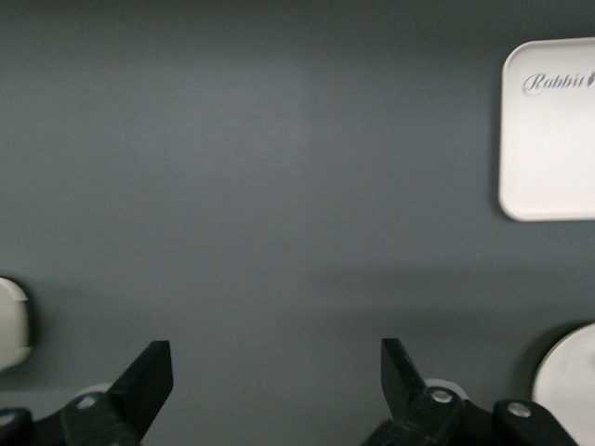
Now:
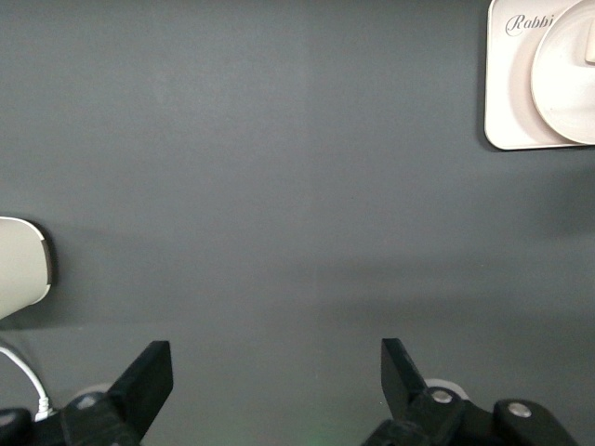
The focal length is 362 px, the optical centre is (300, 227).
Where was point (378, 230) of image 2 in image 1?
[378, 303]
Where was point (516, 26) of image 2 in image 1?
[535, 86]
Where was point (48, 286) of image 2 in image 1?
[29, 349]
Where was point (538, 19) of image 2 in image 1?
[561, 78]
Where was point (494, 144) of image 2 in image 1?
[508, 215]
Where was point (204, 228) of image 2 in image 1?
[189, 293]
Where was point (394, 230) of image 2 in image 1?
[396, 304]
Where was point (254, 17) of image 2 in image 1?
[247, 75]
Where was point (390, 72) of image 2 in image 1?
[394, 134]
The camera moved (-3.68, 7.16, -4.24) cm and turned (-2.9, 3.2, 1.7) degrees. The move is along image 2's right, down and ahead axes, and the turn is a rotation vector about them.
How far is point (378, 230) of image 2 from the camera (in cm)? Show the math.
Same point in image 1: (378, 303)
Lens distortion: small
Corrected for the turn = (378, 303) rotated by (2.9, -3.2, -1.7) degrees = (358, 281)
Disparity in y = 281 − 230 = 51 px
Pixels from centre = 281 − 227 = 54 px
Depth = (focal length × move down − pixels from centre × move ahead) / disparity = (362 × 7.16 − 54 × (-4.24)) / 51 = (2591.92 − (-228.96)) / 51 = 2820.88 / 51 = 55.3 cm
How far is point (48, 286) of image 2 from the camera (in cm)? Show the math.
Same point in image 1: (29, 349)
Lens distortion: small
Corrected for the turn = (29, 349) rotated by (2.9, -3.2, -1.7) degrees = (5, 342)
Disparity in y = 342 − 286 = 56 px
Pixels from centre = 342 − 227 = 115 px
Depth = (focal length × move down − pixels from centre × move ahead) / disparity = (362 × 7.16 − 115 × (-4.24)) / 56 = (2591.92 − (-487.6)) / 56 = 3079.52 / 56 = 55.0 cm
